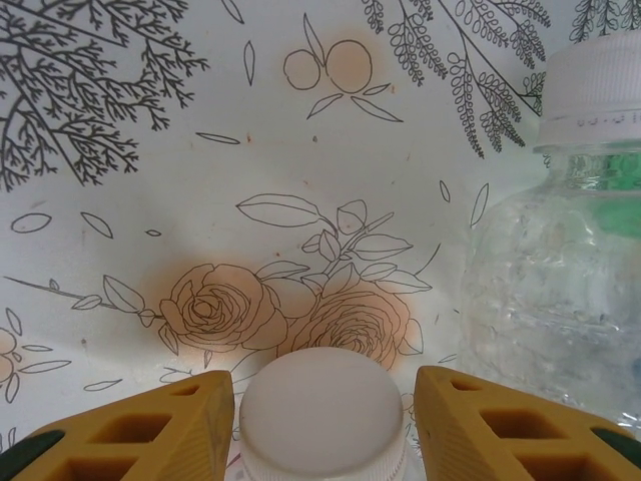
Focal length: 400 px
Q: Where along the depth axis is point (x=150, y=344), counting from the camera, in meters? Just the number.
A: 0.10
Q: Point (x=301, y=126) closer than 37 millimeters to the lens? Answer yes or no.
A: no
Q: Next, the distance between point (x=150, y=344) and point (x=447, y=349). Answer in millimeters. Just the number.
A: 94
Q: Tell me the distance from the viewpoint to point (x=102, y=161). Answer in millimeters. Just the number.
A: 80
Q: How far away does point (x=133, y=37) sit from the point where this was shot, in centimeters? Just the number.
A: 7
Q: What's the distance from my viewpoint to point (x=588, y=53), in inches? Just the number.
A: 3
